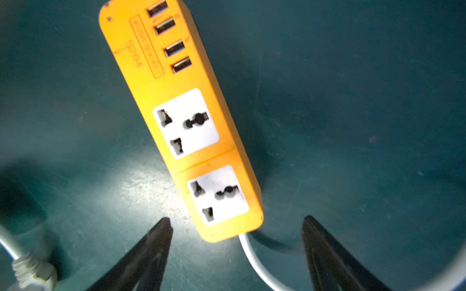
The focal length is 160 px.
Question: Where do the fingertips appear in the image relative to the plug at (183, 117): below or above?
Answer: In the image, the fingertips are below the plug at (183, 117).

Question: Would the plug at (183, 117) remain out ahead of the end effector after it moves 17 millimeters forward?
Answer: Yes.

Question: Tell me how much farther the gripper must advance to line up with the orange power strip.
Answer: Roughly 45 millimeters ahead of the tips.

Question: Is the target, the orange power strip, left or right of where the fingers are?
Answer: Confirmed: left.

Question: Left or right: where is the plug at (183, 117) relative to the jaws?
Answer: Easy: left.

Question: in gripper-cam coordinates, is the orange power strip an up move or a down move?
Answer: Looks like up.

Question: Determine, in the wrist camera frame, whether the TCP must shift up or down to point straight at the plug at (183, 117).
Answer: Move up in the image.

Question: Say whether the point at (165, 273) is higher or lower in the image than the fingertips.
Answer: The point at (165, 273) is lower in the image.

